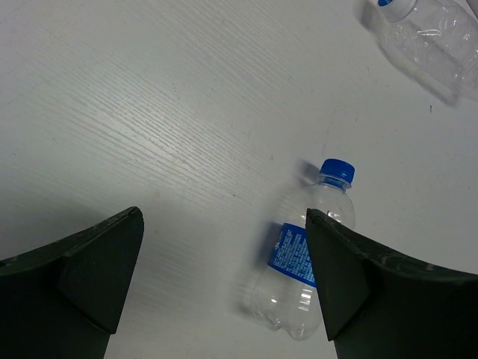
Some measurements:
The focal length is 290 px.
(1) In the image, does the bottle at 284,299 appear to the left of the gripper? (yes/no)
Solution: no
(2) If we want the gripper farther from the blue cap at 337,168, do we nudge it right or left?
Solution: left
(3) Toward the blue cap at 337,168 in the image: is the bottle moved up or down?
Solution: up
